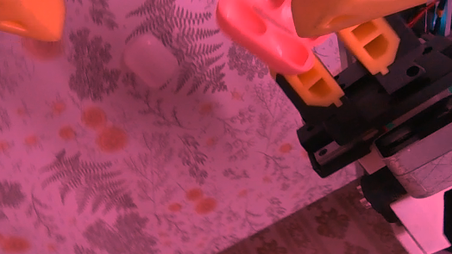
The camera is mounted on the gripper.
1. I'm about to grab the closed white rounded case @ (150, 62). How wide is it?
0.060 metres
